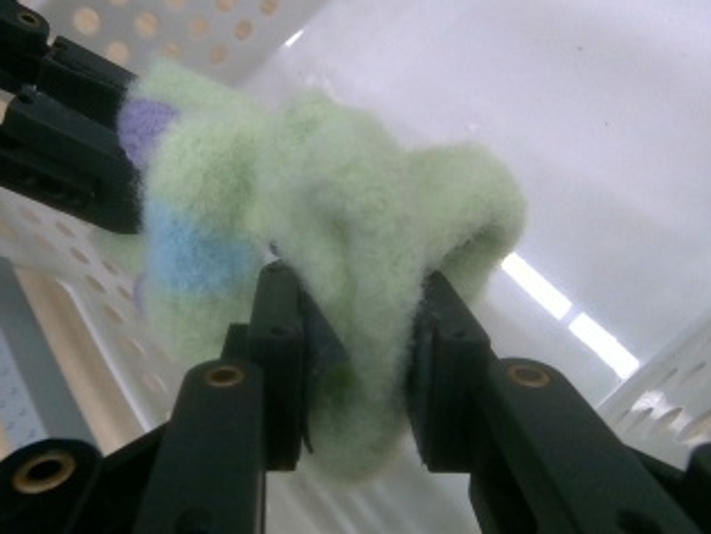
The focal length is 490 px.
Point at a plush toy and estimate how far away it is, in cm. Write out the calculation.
Position in the image: (293, 179)
Edges: (122, 144), (411, 315)
Apparent size = sqrt((411 - 122)^2 + (315 - 144)^2) = 336 px
Real size: about 6.4 cm
Distance from the camera = focal length * real size / apparent size = 490 * 6.4 / 336 = 9.3 cm
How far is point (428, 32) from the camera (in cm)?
19.5
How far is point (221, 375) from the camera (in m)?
0.069
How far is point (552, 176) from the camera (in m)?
0.162
